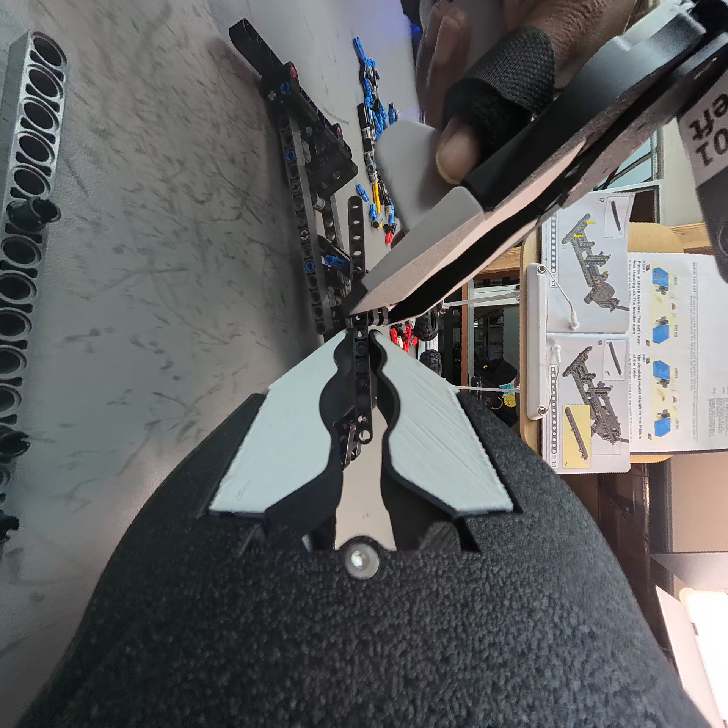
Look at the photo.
Is point (159, 45) located more distant from the camera compared to point (268, 37)? Answer yes or no.
no
Give me the direct distance from point (661, 206) to point (113, 365).
4.582 meters
How far does point (609, 493) lie from the point of view of this shot?
3.856 meters
